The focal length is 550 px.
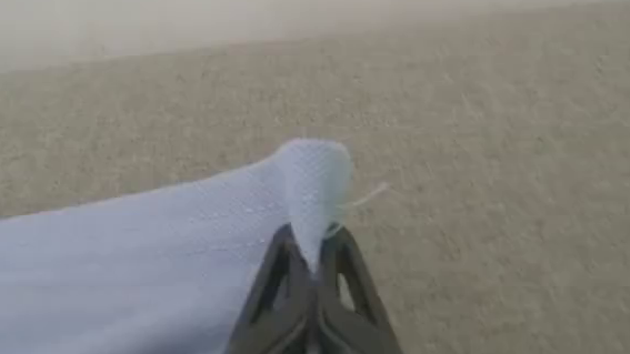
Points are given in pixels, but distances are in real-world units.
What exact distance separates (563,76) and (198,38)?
0.243 meters

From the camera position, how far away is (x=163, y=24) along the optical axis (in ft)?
1.257

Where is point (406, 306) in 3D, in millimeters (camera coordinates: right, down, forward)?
(31, 45, 193)

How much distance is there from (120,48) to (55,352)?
257 mm

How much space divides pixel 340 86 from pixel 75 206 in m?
0.141

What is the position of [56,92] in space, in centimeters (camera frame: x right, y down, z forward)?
(-14.3, -4.7, 30.0)

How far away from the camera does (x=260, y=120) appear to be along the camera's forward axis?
27.1 cm

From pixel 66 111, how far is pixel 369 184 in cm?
16.7

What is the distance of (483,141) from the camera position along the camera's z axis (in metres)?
0.251

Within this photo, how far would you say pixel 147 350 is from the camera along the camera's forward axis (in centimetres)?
19.1

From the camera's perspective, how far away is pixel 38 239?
221 mm

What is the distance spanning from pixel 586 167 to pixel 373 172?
9.2 cm

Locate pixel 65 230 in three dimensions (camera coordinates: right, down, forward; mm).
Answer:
(-100, 21, 219)

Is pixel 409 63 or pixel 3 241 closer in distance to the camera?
pixel 3 241

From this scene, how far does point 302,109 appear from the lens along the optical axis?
0.274 meters

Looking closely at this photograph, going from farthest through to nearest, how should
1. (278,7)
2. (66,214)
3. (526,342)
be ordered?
1. (278,7)
2. (66,214)
3. (526,342)

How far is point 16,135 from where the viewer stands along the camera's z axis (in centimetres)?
27.5

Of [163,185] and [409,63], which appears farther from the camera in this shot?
[409,63]

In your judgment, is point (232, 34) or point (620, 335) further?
point (232, 34)

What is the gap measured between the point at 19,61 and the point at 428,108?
11.92 inches

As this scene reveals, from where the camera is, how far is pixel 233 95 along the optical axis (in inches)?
11.29

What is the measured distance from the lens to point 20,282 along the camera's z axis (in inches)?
8.43

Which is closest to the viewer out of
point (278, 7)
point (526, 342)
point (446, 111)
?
point (526, 342)
